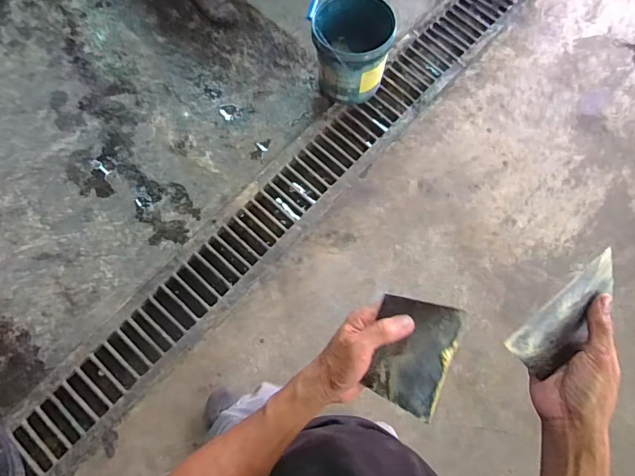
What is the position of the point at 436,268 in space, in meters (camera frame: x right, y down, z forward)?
(0.448, 0.115, 1.617)

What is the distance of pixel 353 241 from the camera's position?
164.0 cm

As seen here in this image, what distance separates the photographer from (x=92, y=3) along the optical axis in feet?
6.32

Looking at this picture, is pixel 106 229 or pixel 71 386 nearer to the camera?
pixel 71 386

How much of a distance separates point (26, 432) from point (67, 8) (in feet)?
5.77

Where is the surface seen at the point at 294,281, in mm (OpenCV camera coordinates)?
(-87, 161, 1601)

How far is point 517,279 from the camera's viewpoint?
1648 mm

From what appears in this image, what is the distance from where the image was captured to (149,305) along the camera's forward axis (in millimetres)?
1553

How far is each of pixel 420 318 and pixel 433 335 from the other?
0.85 inches

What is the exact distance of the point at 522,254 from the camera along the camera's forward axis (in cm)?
167.7

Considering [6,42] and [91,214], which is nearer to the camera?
[91,214]

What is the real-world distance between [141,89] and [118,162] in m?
0.35

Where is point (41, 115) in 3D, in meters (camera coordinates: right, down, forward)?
(-1.121, -0.498, 1.734)

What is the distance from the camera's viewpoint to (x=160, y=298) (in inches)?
61.55

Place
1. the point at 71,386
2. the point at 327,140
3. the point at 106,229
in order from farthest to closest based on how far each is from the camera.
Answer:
the point at 327,140 > the point at 106,229 > the point at 71,386

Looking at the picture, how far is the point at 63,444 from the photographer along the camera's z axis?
140.4 cm

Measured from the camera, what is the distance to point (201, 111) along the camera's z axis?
1781 millimetres

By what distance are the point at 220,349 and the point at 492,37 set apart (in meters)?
1.80

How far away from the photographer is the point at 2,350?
1464 mm

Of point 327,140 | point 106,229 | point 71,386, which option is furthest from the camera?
point 327,140

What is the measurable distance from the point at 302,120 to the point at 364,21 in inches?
17.41

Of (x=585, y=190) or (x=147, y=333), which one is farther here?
(x=585, y=190)

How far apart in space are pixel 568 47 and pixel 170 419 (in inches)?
89.64
